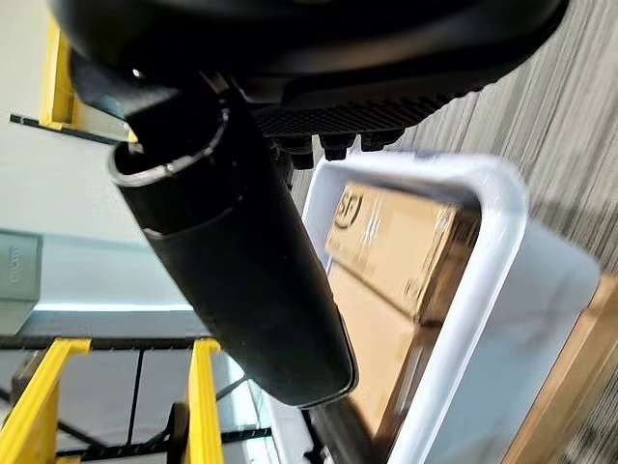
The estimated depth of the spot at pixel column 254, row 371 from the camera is 8 centimeters.
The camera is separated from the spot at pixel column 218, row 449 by 73 centimeters.
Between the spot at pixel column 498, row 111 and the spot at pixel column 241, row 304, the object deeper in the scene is the spot at pixel column 498, row 111.
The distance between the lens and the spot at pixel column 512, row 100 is 71 centimeters.
